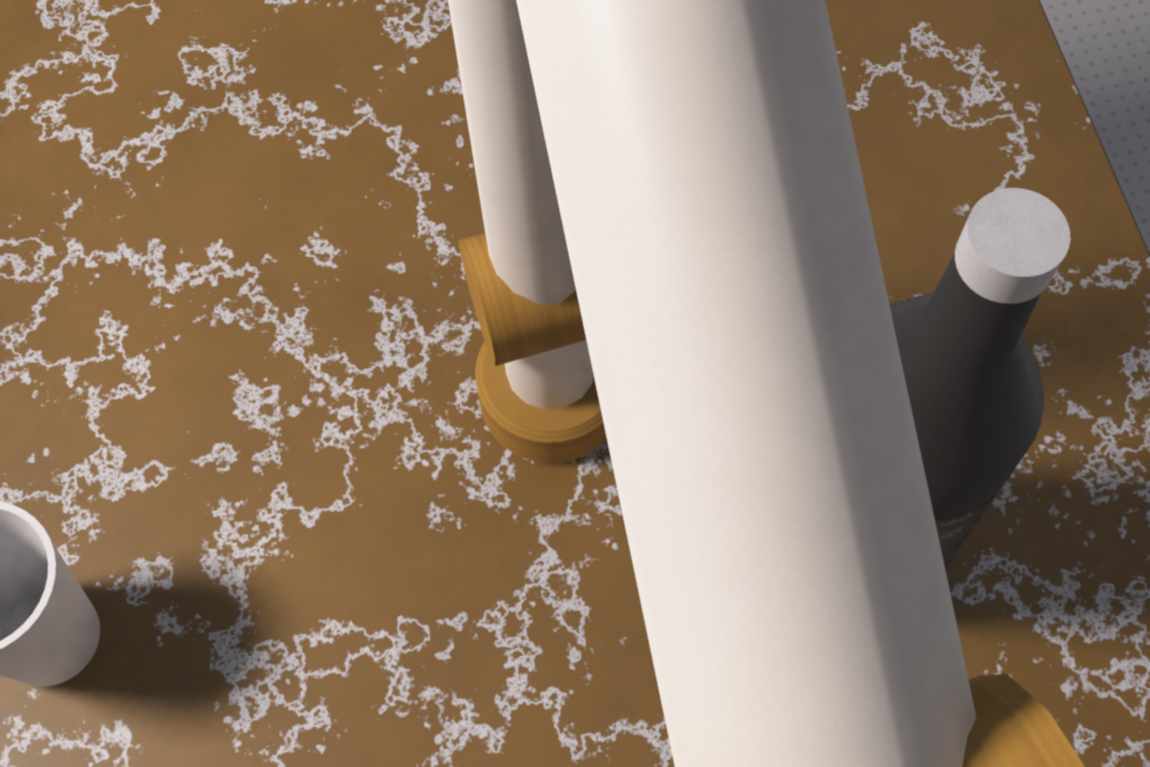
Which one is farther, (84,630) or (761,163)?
(84,630)

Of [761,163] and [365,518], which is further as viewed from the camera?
[365,518]

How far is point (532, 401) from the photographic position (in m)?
0.709

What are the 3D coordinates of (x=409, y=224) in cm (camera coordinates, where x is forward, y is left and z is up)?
(79.5, 8.7, 8.4)

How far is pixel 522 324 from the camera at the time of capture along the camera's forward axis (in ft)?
2.027

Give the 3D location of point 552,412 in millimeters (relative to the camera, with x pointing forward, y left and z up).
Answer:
(711, 10, -14)

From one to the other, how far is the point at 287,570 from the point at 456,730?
113 millimetres

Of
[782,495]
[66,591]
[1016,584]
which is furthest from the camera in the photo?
[1016,584]

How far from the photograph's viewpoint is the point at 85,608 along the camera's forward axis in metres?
0.678

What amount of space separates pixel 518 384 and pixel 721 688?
19.99 inches

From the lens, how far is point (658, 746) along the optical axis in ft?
2.237

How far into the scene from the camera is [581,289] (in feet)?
0.687

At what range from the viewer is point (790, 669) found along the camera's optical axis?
19.2 cm

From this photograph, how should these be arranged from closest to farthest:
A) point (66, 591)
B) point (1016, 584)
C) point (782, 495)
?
point (782, 495) → point (66, 591) → point (1016, 584)

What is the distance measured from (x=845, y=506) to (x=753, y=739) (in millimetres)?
32

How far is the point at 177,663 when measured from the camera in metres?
0.701

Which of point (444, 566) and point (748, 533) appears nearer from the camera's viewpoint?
point (748, 533)

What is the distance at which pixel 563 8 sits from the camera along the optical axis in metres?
0.200

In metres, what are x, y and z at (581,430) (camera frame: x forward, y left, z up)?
(0.710, -0.003, -0.022)

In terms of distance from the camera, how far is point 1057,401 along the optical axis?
2.454 ft

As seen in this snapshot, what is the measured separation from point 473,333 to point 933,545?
57.5 cm

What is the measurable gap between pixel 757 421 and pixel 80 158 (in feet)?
2.291

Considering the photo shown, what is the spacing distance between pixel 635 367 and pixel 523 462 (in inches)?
21.32
